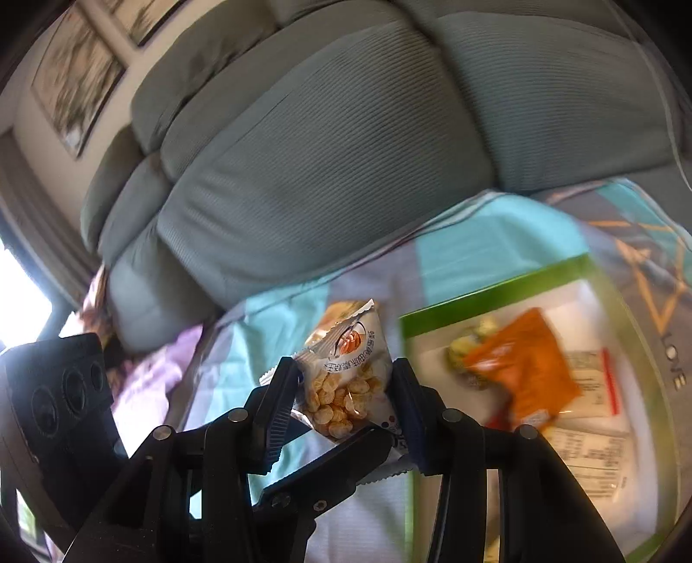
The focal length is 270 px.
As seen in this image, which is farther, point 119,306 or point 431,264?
point 119,306

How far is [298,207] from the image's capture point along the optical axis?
41.1 cm

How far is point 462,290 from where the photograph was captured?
30.4 cm

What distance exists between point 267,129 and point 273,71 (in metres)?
0.18

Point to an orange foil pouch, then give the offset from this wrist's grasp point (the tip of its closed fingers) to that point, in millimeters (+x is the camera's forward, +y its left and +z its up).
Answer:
(526, 368), offset (11, -118, -11)

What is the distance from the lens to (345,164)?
363 mm

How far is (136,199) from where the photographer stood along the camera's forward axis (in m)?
0.61

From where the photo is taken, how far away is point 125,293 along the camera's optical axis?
649mm

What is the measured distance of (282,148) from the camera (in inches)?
14.43

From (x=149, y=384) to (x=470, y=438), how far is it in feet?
2.66

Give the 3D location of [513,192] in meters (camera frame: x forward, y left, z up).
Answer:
(0.375, -0.297, 0.181)

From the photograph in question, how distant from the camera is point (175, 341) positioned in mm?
668

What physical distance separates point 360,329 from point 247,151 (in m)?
0.41

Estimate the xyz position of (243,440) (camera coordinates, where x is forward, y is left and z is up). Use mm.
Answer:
(71, 32, -46)

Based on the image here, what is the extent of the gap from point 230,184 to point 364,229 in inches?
10.00

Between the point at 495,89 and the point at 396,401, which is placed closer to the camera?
the point at 396,401

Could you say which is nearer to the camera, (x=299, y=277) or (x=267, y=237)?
(x=267, y=237)

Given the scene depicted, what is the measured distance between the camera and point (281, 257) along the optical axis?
0.47m
